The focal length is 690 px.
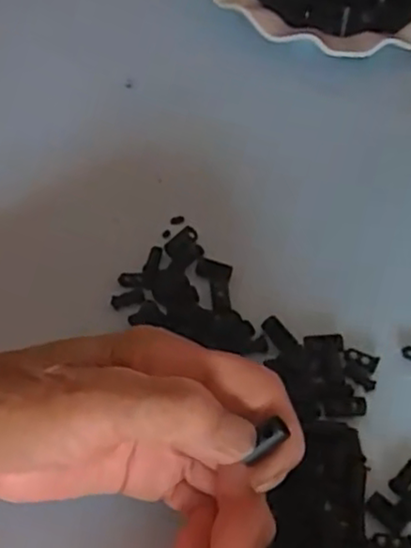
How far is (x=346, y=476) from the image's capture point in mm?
288

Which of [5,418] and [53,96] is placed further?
[53,96]

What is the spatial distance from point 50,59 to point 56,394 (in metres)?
0.36

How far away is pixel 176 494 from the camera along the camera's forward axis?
25.4 cm

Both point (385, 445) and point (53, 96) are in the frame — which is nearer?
point (385, 445)

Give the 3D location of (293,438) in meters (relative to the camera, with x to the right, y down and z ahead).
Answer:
(0.029, 0.055, 0.224)

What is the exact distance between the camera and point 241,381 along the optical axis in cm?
23.2

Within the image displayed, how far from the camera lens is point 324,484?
288mm

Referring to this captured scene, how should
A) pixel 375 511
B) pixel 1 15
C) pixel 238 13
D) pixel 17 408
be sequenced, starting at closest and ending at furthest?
pixel 17 408
pixel 375 511
pixel 238 13
pixel 1 15

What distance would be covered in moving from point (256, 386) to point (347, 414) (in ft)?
0.31

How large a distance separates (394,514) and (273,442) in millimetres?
94

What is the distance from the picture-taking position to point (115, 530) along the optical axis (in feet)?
0.91

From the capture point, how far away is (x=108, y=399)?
207mm

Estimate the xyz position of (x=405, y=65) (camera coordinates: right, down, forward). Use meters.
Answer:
(0.128, -0.132, 0.456)

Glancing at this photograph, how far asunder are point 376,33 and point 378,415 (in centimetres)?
25.6

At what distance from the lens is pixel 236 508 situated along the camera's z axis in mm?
224

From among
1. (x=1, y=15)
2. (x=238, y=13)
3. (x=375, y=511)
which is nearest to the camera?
(x=375, y=511)

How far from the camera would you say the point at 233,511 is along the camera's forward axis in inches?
8.81

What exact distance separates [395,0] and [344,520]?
352mm

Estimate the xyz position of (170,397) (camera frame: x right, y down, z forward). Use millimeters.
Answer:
(-11, 39, 211)

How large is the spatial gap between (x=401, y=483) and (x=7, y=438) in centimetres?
16.9

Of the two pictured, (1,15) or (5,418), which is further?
(1,15)

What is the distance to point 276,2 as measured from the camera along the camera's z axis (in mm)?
479
